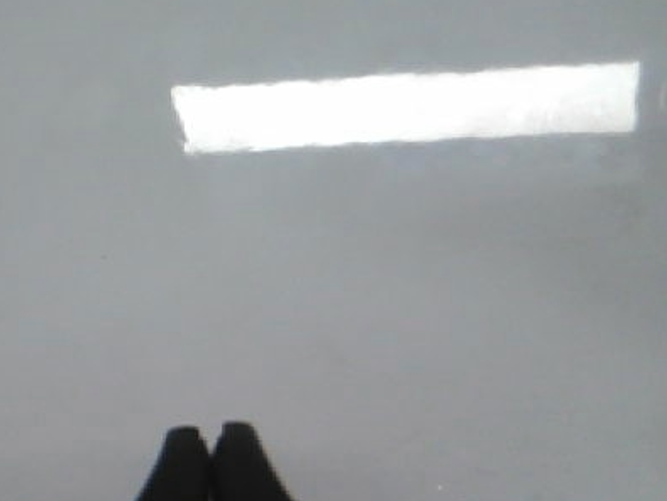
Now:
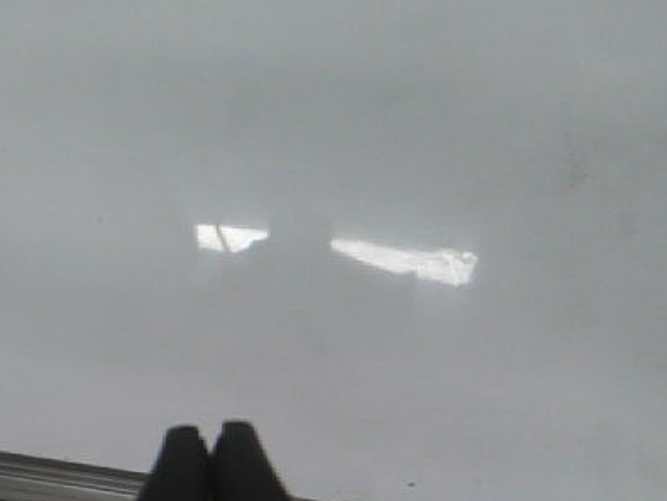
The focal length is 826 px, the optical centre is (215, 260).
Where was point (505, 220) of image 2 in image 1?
[507, 210]
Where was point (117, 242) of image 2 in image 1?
[121, 274]
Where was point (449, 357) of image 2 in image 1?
[477, 355]
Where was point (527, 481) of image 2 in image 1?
[594, 489]
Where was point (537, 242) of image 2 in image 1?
[544, 227]
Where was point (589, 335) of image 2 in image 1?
[623, 315]
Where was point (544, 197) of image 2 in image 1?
[541, 184]
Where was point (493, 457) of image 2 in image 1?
[549, 464]
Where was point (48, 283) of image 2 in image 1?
[50, 322]
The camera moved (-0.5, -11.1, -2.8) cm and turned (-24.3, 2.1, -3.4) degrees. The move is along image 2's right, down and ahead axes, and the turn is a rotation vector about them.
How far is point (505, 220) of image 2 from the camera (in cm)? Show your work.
Match in image 1: (507, 210)
Lens distortion: small
Corrected for the turn = (507, 210) rotated by (24.3, -2.1, 3.4) degrees = (520, -151)
Shift in y = -151 - 220 = -371 px
Pixels from centre = -151 - 260 = -411 px
Depth = (focal length * move down - pixels from centre * move ahead) / shift = (826 * (-11.1) - (-411) * (-2.8)) / (-371) = (-9168.6 - 1150.8) / (-371) = -10319.4 / (-371) = 27.8 cm
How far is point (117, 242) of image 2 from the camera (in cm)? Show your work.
Match in image 1: (121, 274)
Lens distortion: small
Corrected for the turn = (121, 274) rotated by (24.3, -2.1, 3.4) degrees = (90, -104)
Shift in y = -104 - 242 = -346 px
Pixels from centre = -104 - 260 = -364 px
Depth = (focal length * move down - pixels from centre * move ahead) / shift = (826 * (-11.1) - (-364) * (-2.8)) / (-346) = (-9168.6 - 1019.2) / (-346) = -10187.8 / (-346) = 29.4 cm
